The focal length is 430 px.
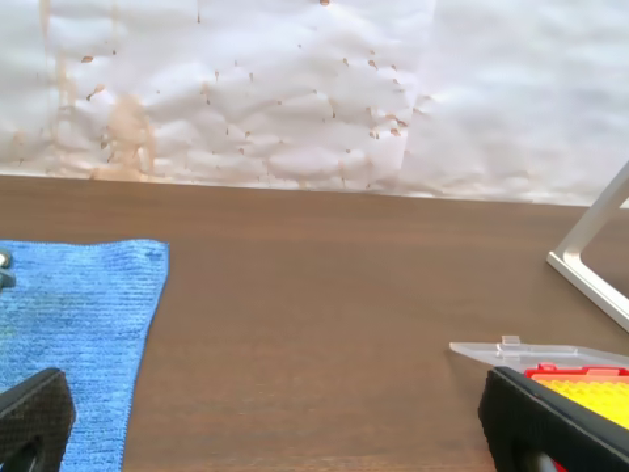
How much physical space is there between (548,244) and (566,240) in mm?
61

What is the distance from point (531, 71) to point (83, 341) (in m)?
0.64

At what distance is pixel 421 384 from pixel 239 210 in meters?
0.31

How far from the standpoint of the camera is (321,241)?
505 millimetres

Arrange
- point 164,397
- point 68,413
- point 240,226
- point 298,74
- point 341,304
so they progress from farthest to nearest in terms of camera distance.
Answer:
1. point 298,74
2. point 240,226
3. point 341,304
4. point 164,397
5. point 68,413

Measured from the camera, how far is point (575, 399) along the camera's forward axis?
0.27 metres

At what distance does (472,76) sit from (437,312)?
0.36 metres

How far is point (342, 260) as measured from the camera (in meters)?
0.48

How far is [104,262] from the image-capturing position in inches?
15.52

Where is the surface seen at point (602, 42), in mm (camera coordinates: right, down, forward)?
(385, -261, 619)

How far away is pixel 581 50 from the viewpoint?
0.62m

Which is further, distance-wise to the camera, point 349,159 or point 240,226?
point 349,159

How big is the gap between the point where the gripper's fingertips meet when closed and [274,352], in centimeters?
24.9

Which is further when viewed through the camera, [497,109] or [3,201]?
[497,109]

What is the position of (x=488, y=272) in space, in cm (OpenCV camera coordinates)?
(19.3, 4.1, 50.2)

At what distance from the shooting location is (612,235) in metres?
0.65

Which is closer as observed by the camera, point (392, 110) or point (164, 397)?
point (164, 397)

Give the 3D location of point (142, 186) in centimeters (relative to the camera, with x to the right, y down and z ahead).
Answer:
(-23.7, -6.8, 56.1)

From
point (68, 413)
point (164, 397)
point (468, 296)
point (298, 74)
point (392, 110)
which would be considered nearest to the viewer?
point (68, 413)

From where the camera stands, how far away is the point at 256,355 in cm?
33.1

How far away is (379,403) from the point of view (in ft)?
1.03

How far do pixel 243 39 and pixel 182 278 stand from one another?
0.32 meters

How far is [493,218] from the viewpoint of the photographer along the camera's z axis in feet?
2.09

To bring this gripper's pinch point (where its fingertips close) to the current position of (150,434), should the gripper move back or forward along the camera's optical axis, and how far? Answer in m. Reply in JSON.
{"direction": "forward", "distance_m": 0.160}

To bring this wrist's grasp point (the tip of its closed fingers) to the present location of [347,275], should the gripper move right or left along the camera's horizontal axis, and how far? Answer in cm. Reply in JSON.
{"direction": "right", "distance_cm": 4.4}

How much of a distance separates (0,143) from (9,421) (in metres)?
0.60

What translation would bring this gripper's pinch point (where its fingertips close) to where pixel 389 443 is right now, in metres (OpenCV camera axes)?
(0.060, 0.100, 0.189)
